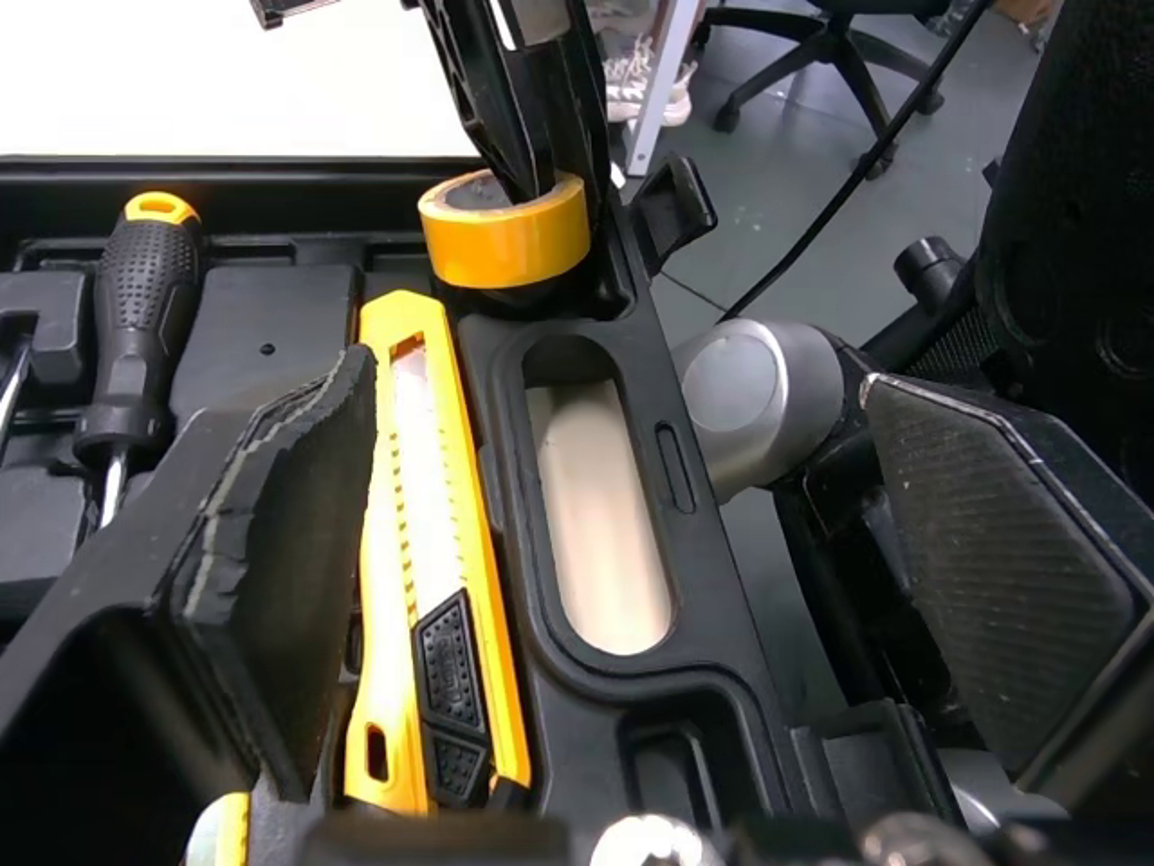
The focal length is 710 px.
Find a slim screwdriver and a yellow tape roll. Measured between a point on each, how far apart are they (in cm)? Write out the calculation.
Slim screwdriver: pixel (146, 302), depth ≈ 18.7 cm
Yellow tape roll: pixel (487, 242), depth ≈ 19.0 cm
Gap across the image ≈ 9.2 cm
Depth gap = 19.0 - 18.7 = 0.3 cm
Distance = √(gap across the image² + depth gap²) = √(9.2² + 0.3²) = 9.2 cm
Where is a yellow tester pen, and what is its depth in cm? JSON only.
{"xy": [435, 740], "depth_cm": 14.0}
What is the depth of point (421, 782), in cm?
13.6
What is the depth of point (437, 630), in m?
0.15
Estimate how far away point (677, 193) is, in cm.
21.7
